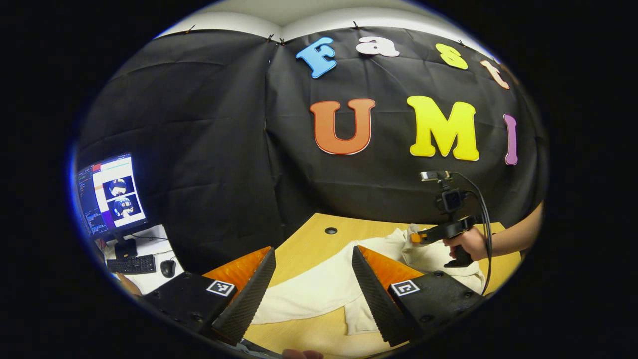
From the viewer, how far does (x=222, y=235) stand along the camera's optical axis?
0.666m

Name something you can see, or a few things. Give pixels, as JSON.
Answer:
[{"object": "monitor", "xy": [110, 194]}]

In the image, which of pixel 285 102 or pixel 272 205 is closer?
pixel 285 102

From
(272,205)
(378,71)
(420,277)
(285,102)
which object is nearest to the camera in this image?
(420,277)

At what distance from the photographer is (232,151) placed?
65.2 centimetres

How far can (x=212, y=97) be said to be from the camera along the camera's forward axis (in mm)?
523

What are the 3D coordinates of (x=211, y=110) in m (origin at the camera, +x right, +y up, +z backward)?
(-0.488, 0.373, -0.542)

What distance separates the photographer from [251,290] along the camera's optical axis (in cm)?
7.2

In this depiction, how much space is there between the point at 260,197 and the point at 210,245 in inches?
16.16

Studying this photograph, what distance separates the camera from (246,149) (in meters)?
0.697

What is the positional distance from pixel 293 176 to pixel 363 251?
0.703 metres

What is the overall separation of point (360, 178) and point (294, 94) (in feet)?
1.848

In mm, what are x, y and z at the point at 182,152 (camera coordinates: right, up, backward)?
(-588, 147, -497)

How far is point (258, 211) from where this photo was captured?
30.47 inches

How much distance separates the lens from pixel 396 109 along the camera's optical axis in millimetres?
537

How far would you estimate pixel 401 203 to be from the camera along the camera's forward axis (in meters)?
0.606

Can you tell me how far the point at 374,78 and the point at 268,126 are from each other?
0.581 m

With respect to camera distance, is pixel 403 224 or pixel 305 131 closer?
pixel 403 224
